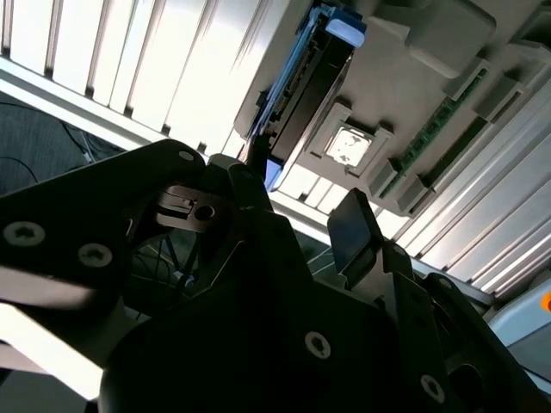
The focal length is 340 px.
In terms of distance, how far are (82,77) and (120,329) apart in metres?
0.334

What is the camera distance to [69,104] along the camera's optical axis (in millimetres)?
341

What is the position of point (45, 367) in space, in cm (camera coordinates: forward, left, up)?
(6.4, 4.4, -3.1)

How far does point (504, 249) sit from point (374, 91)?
0.821 ft

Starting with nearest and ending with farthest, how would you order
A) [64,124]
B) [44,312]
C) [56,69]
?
[44,312]
[56,69]
[64,124]

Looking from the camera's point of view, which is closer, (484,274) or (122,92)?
(122,92)

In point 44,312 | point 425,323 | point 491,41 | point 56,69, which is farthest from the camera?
point 56,69

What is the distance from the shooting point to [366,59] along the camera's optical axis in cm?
28.6

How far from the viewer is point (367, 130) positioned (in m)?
0.319

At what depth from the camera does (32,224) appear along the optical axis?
0.063 m

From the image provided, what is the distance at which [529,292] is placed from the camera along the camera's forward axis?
386 millimetres

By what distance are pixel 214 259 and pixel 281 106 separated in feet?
0.316

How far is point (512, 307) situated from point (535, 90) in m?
0.246

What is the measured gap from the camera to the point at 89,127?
348mm

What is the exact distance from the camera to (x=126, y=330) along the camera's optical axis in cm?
6.5

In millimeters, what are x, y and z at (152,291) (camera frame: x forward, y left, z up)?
(1689, 604, -431)

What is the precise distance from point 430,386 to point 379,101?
277 mm

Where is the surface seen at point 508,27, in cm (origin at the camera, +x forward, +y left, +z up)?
(26.5, -18.4, 13.9)

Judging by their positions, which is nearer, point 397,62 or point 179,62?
point 397,62

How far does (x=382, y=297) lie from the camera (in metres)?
0.095

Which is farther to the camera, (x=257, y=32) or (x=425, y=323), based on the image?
(x=257, y=32)

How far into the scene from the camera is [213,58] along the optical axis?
30.5 centimetres

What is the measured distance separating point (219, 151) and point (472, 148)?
0.251 metres
